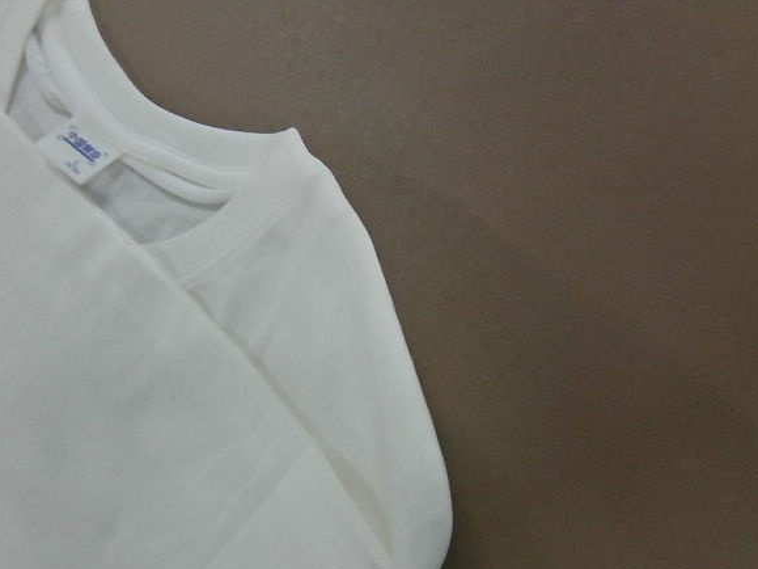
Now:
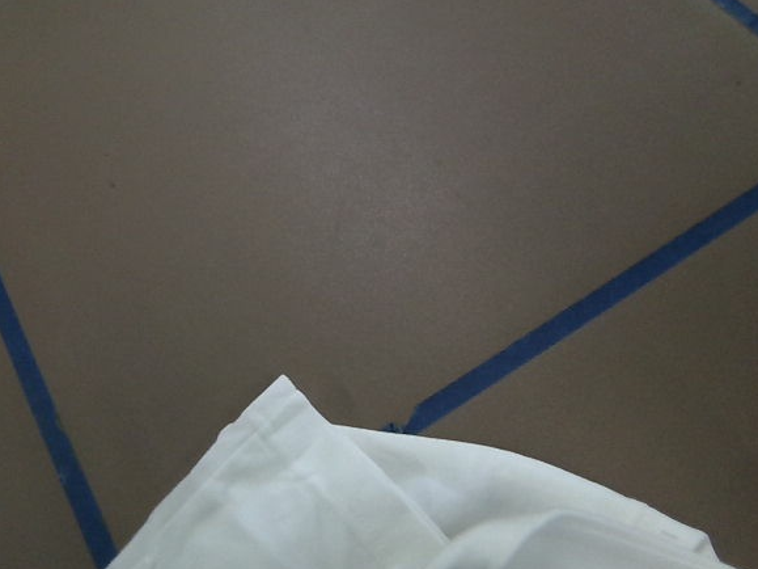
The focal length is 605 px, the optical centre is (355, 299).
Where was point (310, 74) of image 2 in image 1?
out of view
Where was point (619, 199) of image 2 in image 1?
out of view
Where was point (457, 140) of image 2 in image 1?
out of view
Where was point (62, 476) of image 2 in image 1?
out of view
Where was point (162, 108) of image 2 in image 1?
out of view
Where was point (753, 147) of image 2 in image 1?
out of view
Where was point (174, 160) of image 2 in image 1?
out of view
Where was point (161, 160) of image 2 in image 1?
out of view
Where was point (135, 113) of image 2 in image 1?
out of view
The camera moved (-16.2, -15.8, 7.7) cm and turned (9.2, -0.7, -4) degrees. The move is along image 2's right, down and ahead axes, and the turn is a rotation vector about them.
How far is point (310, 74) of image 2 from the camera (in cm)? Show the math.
In image 1: out of view, so can't triangulate
Depth by eye ≈ 33.0 cm
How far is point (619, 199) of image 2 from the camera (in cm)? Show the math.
In image 1: out of view, so can't triangulate
Depth by eye ≈ 28.1 cm
